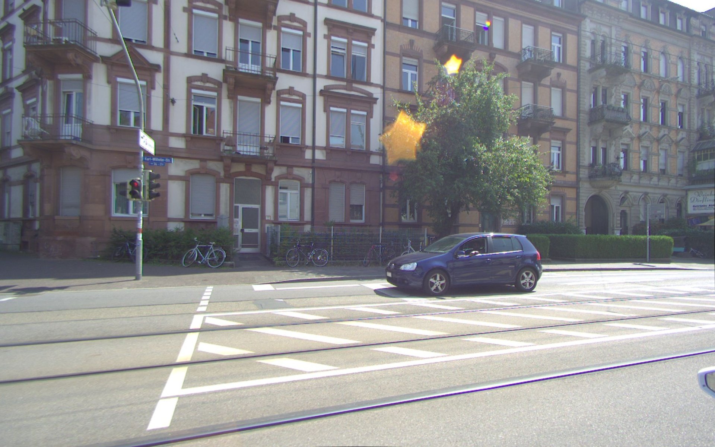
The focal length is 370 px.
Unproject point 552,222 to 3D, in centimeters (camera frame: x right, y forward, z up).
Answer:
(1215, 2315, 22)

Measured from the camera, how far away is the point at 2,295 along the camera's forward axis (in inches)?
331

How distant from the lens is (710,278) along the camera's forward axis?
12441 millimetres

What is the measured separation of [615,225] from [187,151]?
97.2 ft

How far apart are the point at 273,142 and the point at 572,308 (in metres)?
14.7

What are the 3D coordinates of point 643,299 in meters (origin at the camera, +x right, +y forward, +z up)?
(6.37, 8.25, -1.58)

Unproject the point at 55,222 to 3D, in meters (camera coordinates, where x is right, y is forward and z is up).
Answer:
(-12.93, 15.55, 0.15)

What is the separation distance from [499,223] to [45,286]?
22107 millimetres

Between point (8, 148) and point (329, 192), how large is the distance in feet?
57.6

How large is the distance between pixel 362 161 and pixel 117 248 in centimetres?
1190

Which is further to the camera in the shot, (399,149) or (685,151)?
(685,151)

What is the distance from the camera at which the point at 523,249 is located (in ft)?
31.3

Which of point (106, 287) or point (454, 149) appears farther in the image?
point (454, 149)

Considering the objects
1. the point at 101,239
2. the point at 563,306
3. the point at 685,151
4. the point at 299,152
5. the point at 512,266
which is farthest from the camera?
the point at 685,151

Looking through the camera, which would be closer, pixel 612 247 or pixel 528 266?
pixel 528 266

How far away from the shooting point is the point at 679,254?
23.6 m

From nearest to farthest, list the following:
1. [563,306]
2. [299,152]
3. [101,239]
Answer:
[563,306]
[101,239]
[299,152]

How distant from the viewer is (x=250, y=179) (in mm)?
18098

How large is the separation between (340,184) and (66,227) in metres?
12.3

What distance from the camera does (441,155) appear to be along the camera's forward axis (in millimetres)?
16576

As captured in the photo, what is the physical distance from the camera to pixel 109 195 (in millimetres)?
15821

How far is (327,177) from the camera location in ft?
62.8

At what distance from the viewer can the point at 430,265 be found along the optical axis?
893 centimetres
